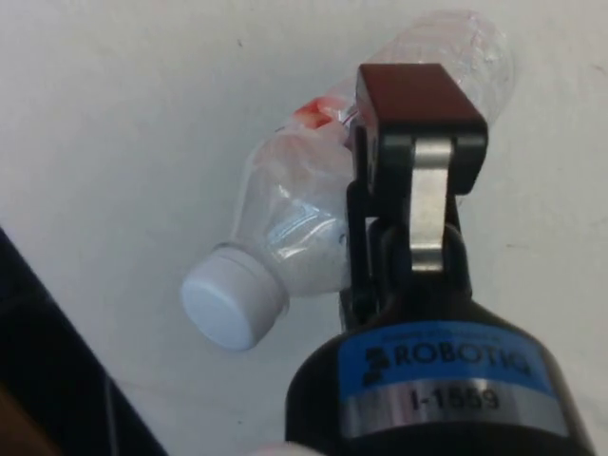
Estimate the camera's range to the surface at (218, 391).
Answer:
It's 26.2 inches away.
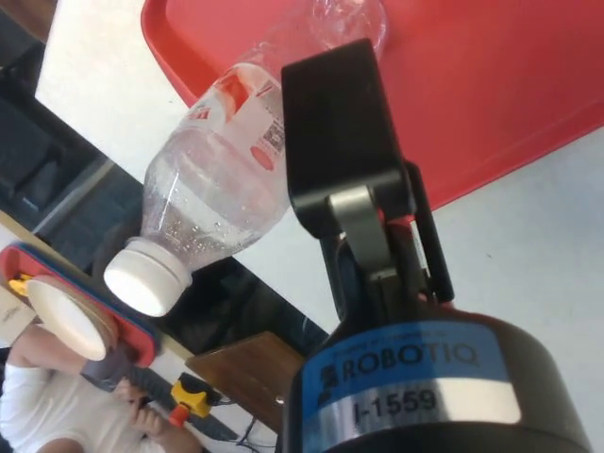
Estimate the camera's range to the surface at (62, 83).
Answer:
It's 22.6 inches away.
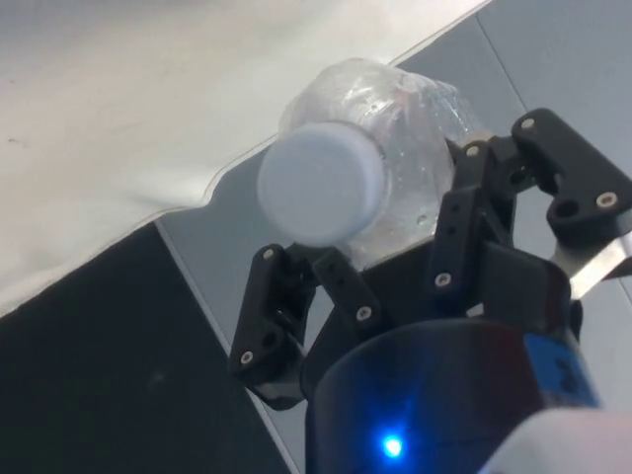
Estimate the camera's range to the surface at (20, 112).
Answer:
It's 10.5 inches away.
